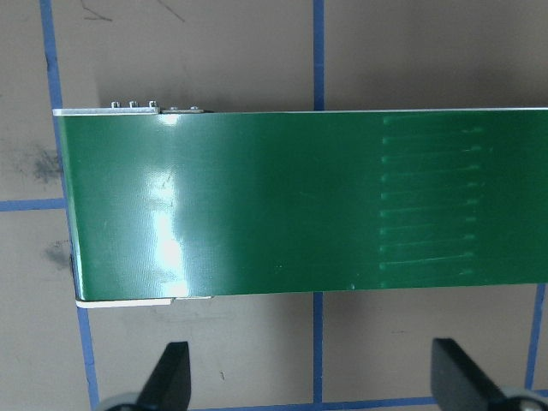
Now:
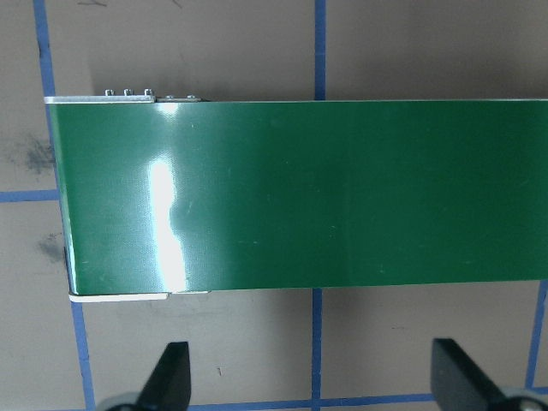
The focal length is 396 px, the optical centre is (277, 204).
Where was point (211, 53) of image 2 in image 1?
[213, 65]
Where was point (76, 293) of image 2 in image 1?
[83, 298]
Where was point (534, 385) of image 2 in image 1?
[534, 388]
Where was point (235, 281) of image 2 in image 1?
[237, 286]
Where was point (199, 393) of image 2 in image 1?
[201, 397]
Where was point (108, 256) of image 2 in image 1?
[114, 263]
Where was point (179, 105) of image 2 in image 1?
[183, 117]
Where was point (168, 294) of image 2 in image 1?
[172, 299]
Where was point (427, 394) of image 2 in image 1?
[428, 397]
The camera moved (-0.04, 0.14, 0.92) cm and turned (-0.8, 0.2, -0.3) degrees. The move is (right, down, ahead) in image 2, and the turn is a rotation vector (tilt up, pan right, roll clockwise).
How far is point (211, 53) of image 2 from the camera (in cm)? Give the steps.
Match in image 1: (213, 65)
Lens distortion: small
Corrected for the turn = (213, 65) rotated by (0.8, -0.2, 0.3) degrees = (212, 58)
Shift in y = 58 − 53 = 5 px, too small to triangulate
Depth by eye ≈ 35.3 cm
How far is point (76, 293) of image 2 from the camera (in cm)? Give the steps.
Match in image 1: (83, 298)
Lens distortion: small
Corrected for the turn = (83, 298) rotated by (0.8, -0.2, 0.3) degrees = (81, 291)
Shift in x = 81 − 76 = 5 px, too small to triangulate
Depth by eye ≈ 31.8 cm
